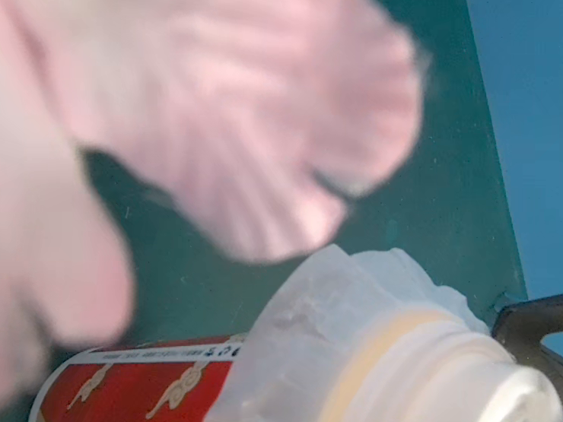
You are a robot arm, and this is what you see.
* **foreground pick, the spot at pixel (x=537, y=221) vs the spot at pixel (x=425, y=360):** the spot at pixel (x=425, y=360)
* **depth at the spot at pixel (x=71, y=407):** 0.196 m
* **Distance (the spot at pixel (x=521, y=151), the spot at pixel (x=71, y=407)):** 0.547 m
* **the spot at pixel (x=519, y=231) depth beyond the spot at pixel (x=457, y=316):** 0.502 m
